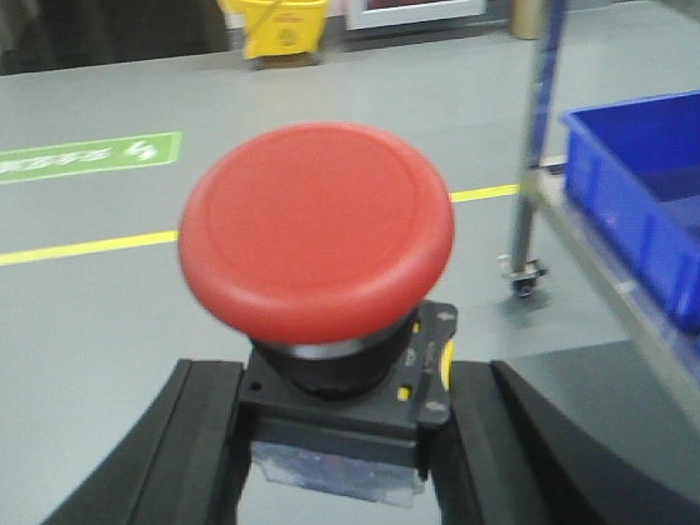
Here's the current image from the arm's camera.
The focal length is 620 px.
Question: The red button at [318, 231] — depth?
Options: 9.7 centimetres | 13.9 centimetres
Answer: 9.7 centimetres

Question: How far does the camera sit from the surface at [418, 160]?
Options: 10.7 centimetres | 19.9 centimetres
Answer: 10.7 centimetres

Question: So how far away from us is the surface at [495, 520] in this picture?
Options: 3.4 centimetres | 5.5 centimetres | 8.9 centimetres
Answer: 8.9 centimetres

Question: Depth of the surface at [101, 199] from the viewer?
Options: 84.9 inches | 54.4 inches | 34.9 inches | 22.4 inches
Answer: 84.9 inches

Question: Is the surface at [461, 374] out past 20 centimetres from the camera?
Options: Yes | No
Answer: No

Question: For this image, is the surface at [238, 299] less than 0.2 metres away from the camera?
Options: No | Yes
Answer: Yes

